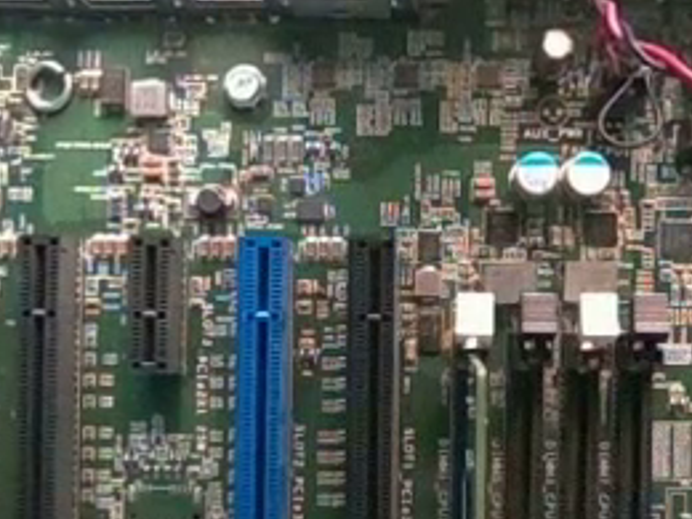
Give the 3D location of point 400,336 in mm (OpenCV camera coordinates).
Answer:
(11, 15, 199)

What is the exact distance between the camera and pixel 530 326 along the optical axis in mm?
179

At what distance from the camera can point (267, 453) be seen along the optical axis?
192 mm

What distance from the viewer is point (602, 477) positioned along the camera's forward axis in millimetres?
193

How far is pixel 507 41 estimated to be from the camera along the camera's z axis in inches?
7.94

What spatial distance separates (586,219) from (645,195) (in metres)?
0.012

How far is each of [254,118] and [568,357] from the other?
0.247ft

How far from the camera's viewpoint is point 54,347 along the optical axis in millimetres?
199

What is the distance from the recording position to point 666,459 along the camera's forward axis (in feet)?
0.636

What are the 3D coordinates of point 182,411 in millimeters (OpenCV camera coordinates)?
(-31, 29, 203)

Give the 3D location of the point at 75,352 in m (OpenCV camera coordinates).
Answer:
(-0.051, 0.018, 0.204)

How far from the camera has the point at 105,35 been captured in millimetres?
209

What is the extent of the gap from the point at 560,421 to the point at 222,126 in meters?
0.086

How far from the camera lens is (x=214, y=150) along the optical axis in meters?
0.205

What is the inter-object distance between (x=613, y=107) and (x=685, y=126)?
0.014m

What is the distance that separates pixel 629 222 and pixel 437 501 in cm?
6.5

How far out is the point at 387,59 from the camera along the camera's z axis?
0.204m

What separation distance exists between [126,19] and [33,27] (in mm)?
18
